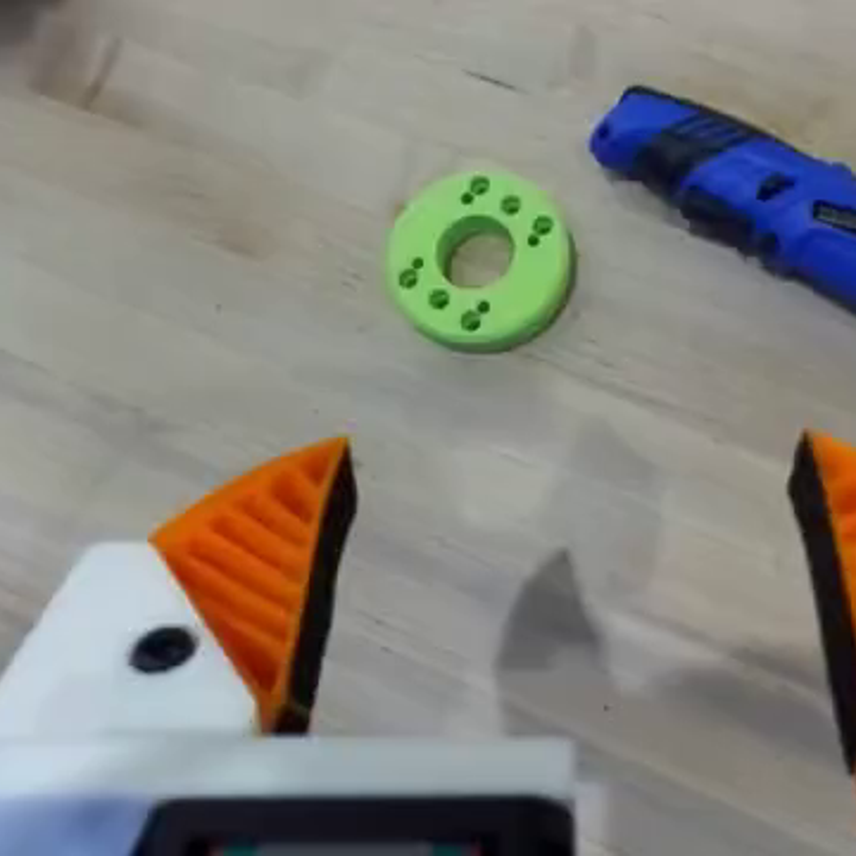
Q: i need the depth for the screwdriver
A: About 15.0 inches.
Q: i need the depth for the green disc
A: About 16.0 inches.
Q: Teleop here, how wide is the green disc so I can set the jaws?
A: About 3.5 inches.
